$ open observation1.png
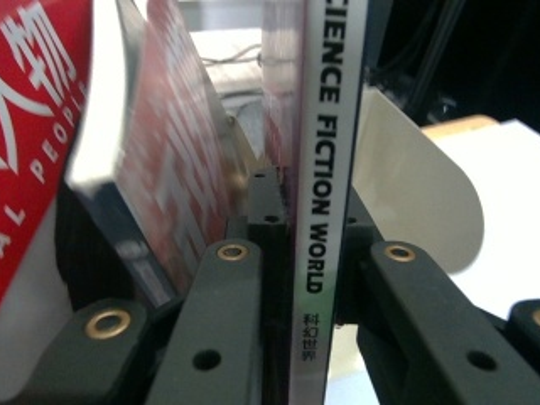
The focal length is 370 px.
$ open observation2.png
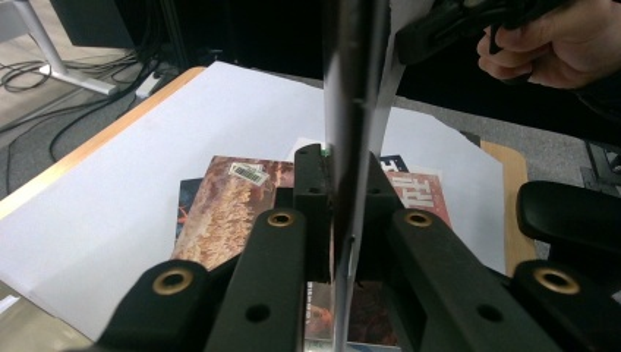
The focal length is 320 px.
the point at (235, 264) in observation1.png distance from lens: 7 cm.
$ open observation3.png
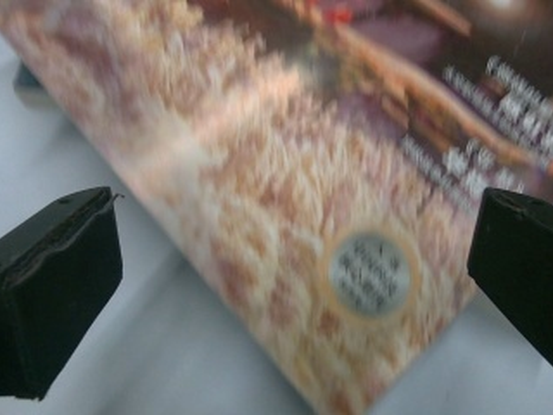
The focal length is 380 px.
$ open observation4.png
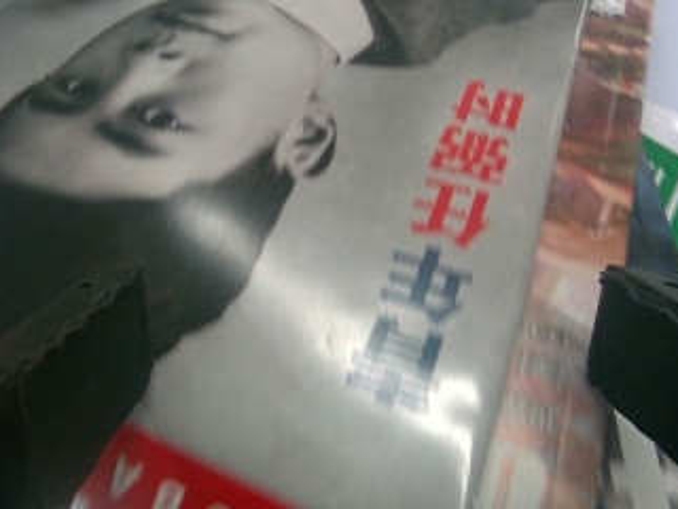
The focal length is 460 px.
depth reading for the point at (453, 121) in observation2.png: 162 cm.
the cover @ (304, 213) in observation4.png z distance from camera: 12 cm.
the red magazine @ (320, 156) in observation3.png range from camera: 12 cm.
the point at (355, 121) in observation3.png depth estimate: 12 cm.
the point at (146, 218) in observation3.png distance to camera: 13 cm.
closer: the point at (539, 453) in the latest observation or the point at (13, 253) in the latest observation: The point at (539, 453) in the latest observation.
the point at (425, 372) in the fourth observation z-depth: 10 cm.
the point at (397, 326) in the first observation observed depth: 6 cm.
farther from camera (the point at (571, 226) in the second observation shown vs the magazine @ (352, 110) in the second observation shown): The point at (571, 226) in the second observation shown.
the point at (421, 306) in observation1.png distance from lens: 6 cm.
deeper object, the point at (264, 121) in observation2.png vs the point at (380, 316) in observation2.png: The point at (264, 121) in observation2.png.
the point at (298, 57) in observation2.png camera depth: 142 cm.
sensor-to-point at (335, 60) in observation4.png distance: 14 cm.
